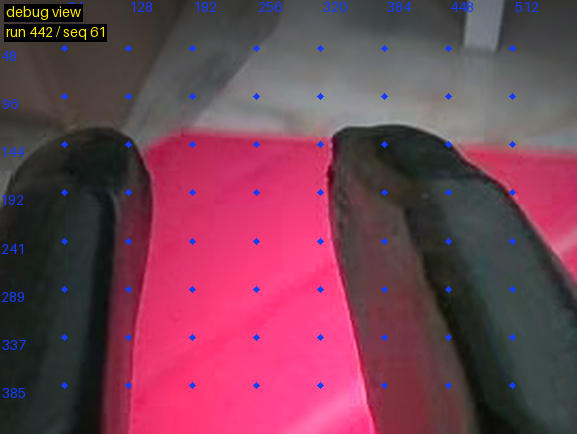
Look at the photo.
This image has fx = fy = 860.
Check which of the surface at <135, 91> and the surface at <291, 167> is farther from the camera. The surface at <135, 91>
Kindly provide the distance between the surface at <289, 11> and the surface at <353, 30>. 86 mm
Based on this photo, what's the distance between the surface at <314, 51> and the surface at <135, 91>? 212 mm
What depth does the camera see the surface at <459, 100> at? 920 mm
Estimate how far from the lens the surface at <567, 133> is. 884 mm
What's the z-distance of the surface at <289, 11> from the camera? 1032 mm
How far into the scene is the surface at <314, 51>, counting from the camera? 983 mm
